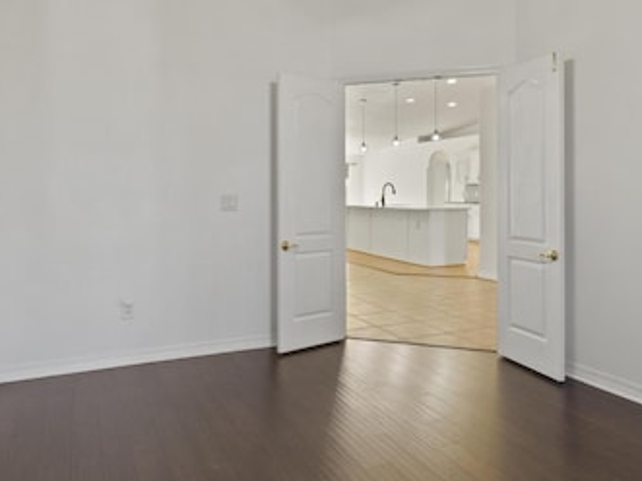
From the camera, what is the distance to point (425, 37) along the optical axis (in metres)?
4.50

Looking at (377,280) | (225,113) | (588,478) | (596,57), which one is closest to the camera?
(588,478)

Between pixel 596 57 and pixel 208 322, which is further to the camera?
pixel 208 322

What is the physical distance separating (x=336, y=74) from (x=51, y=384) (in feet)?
10.3

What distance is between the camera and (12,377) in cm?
390

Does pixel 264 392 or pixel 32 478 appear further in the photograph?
pixel 264 392

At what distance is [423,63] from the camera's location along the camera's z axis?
4523mm

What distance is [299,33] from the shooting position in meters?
4.65

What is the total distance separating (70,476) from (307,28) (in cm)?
360

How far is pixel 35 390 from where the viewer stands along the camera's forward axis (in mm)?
3743

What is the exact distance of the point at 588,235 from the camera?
388 centimetres

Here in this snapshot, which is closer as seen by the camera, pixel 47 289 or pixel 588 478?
pixel 588 478

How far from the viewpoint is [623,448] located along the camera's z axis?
2.96 meters

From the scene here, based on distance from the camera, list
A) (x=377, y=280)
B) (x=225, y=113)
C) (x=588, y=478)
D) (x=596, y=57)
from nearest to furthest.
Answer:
1. (x=588, y=478)
2. (x=596, y=57)
3. (x=225, y=113)
4. (x=377, y=280)

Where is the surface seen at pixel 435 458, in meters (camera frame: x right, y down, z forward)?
(0.55, 1.03, 2.85)

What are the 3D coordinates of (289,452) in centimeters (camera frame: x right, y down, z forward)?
(-15, 103, 294)

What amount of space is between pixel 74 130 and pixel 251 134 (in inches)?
51.4

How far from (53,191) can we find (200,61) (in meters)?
1.43

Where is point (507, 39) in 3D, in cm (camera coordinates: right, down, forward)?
(146, -158, 427)

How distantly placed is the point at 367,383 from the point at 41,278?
230 centimetres

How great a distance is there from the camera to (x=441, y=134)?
1369 cm

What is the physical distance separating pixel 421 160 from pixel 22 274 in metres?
12.7

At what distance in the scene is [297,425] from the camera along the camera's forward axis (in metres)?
3.25
